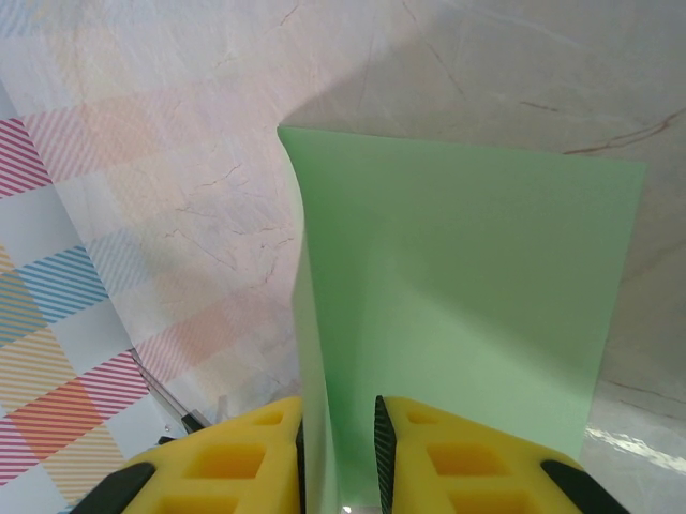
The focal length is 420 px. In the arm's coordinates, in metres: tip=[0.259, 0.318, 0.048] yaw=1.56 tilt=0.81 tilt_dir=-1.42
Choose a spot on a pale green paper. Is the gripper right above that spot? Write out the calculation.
Pale green paper: pixel (467, 262)
Going straight down, the gripper lands at: (444, 331)
Offset right in the image: about 0.004 m
Offset up in the image: about 0.025 m
Image right, in the arm's axes = (cos(yaw), sin(yaw)) = (cos(1.56), sin(1.56)) = (0.011, 1.000)
Image up, in the arm's axes = (-sin(yaw), cos(yaw)) = (-1.000, 0.011)
Move = offset right * image right + offset up * image up = 0.004 * (0.011, 1.000) + 0.025 * (-1.000, 0.011) = (-0.025, 0.004) m
Goal = tip + move = (0.259, 0.318) + (-0.025, 0.004) = (0.234, 0.322) m
Length of the move = sqrt((-0.025)^2 + 0.004^2) = 0.025 m
Lined up (within 0.02 m)? 0.025 >= 0.02, so no
